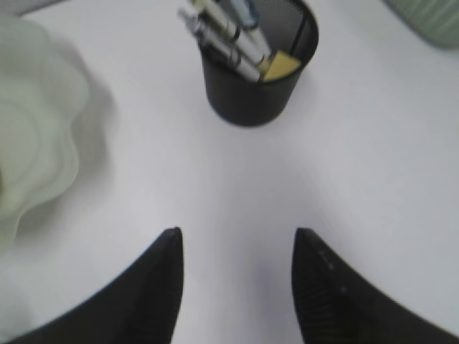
Question: Going sideways, which direction moves the gripper toward the yellow eraser @ (282, 64): right or left?
Answer: right

Question: Should the gripper go up or down in the frame to approach the pens @ (229, 31)?
Answer: up

Question: what move in the camera's directions, left/right, up/down and forward/back, gets the yellow eraser @ (282, 64) to where the pens @ (229, 31) is? [millimetres]
Answer: left: 39 mm, then up: 18 mm, then back: 17 mm

